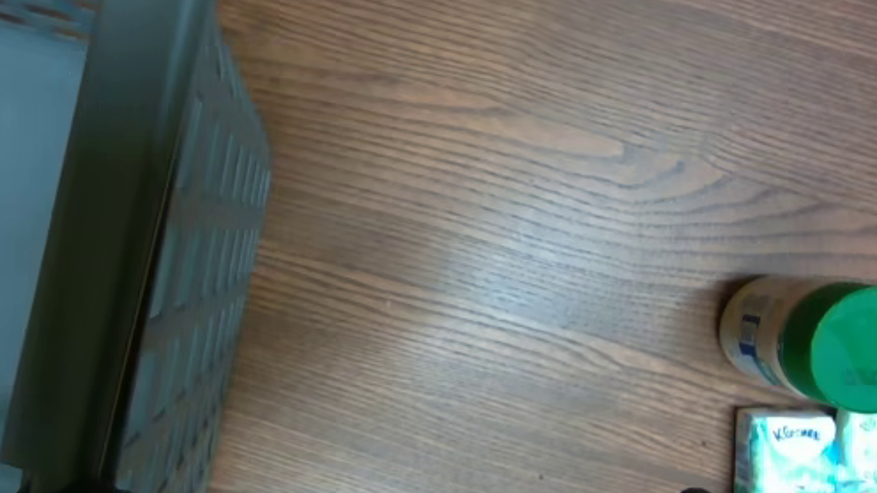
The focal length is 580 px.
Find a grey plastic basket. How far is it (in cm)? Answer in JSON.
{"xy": [48, 140], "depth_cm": 35.0}
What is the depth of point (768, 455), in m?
0.35
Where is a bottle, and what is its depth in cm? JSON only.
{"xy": [835, 340], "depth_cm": 28.5}
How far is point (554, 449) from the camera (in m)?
0.38
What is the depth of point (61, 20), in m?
0.32
